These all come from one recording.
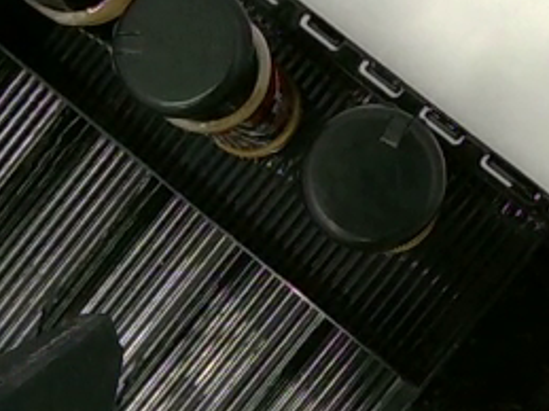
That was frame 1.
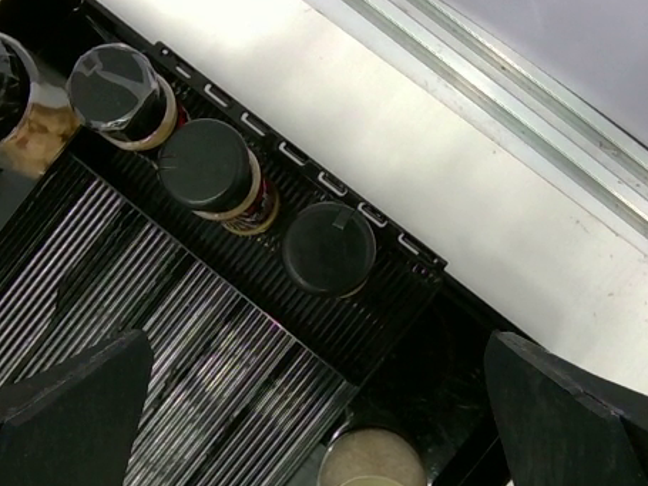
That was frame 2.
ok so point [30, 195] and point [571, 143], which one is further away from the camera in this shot point [571, 143]
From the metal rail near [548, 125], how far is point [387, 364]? 7.2 in
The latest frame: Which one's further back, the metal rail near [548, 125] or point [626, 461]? the metal rail near [548, 125]
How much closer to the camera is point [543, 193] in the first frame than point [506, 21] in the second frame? 3.4 in
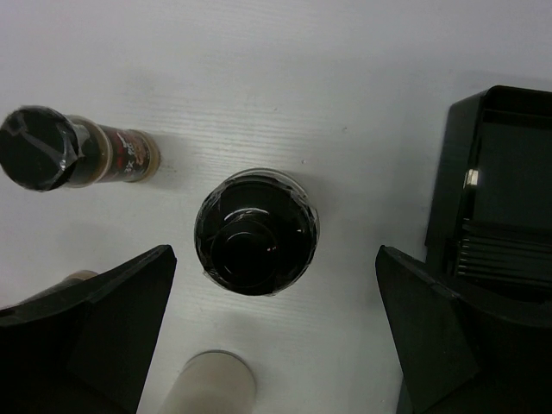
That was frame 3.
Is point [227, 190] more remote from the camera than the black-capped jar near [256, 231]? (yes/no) yes
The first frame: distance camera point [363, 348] 12.8 in
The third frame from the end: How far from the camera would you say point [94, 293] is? 13.8 in
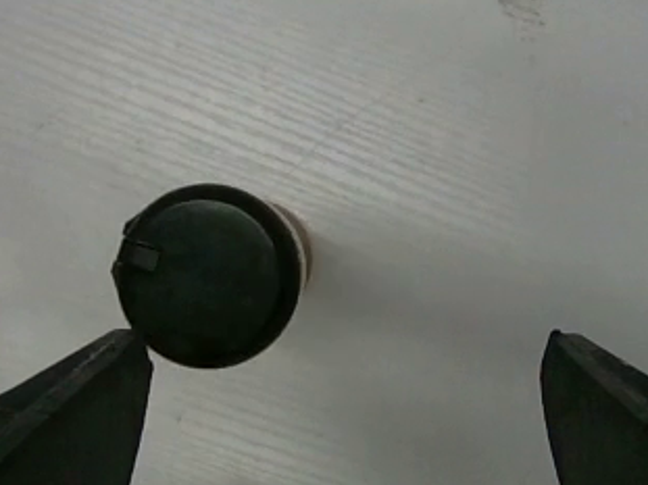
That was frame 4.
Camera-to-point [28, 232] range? 11.2 in
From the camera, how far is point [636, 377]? 4.4 in
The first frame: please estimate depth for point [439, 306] 12.7 in
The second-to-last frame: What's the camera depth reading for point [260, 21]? 9.7 in
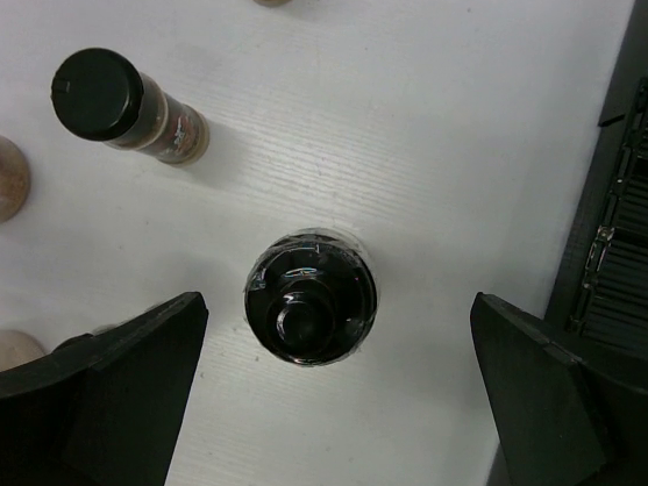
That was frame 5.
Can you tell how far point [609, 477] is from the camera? 2.8 in
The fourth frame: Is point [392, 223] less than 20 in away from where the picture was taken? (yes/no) yes
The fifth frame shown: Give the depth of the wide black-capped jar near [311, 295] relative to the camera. 6.5 in
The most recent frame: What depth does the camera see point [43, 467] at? 2.8 in
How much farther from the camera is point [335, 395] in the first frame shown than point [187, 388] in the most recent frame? 7.7 in
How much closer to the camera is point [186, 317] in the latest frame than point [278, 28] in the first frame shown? 7.0 in
